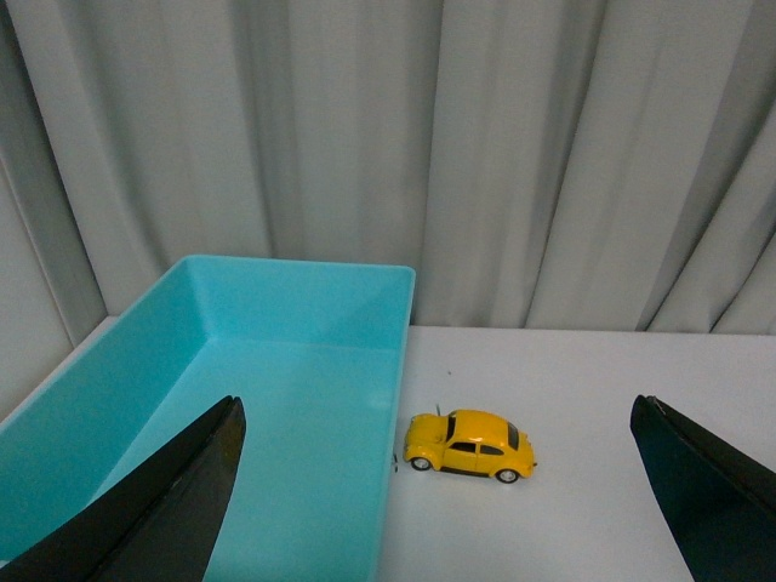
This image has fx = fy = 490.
**Question:** What's the grasp width for the yellow beetle toy car at column 464, row 441? A rough figure will do. Don't use digits.
**Answer:** five centimetres

**Question:** how far away is the yellow beetle toy car at column 464, row 441 from the camera in this shot
A rough figure will do. Don't use digits.
**Answer:** thirty-eight centimetres

**Question:** How much length does the yellow beetle toy car at column 464, row 441 have? A rough figure will do. Don't use digits.
**Answer:** ten centimetres

